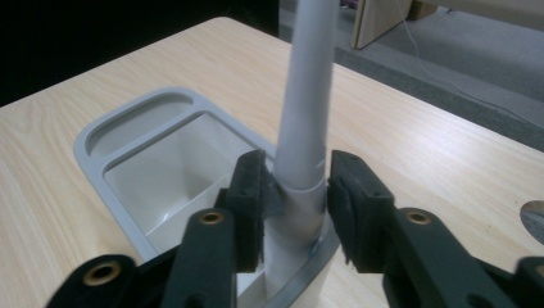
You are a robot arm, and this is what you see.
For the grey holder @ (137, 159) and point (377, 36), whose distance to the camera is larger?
point (377, 36)

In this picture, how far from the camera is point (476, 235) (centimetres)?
22.7 centimetres

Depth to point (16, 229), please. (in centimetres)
24.5 centimetres

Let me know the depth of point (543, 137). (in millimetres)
1206 millimetres

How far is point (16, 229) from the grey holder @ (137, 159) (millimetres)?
185 millimetres

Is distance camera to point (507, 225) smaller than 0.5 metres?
yes

